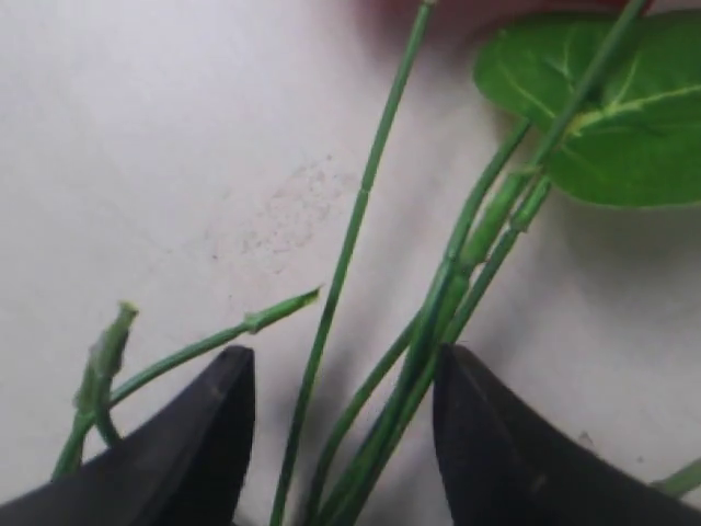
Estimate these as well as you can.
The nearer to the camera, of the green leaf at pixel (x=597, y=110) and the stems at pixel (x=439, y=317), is the green leaf.
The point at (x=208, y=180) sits 14.6 cm from the camera.
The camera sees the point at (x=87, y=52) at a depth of 14.6 cm.
